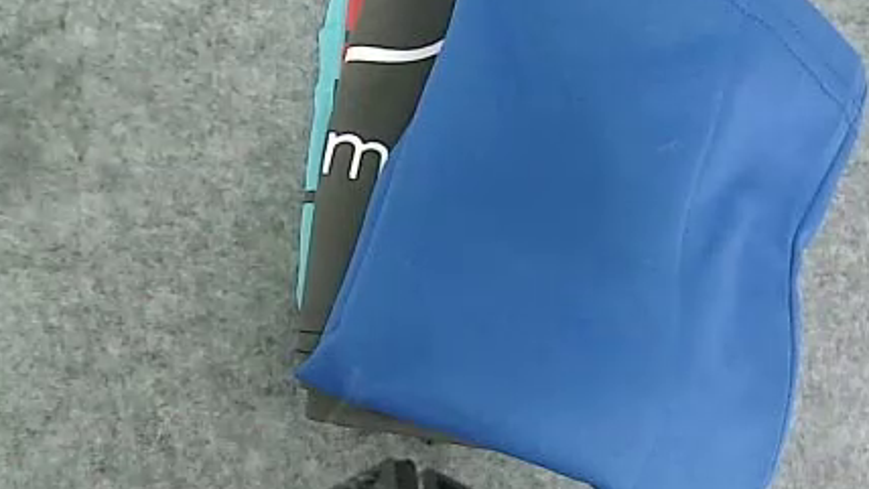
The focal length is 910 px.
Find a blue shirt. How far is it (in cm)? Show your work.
Location: (606, 197)
Opposite edges: (418, 110), (800, 266)
Span in pixels = √((800 - 418)² + (266 - 110)²) = 413 px
True span ≈ 13.1 cm
Depth = focal length × true span / span in pixels = 910 × 13.1 / 413 = 28.9 cm
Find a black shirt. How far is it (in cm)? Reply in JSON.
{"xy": [392, 35], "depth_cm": 27.8}
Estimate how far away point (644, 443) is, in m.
0.265
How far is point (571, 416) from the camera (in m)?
0.261
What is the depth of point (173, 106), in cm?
30.4
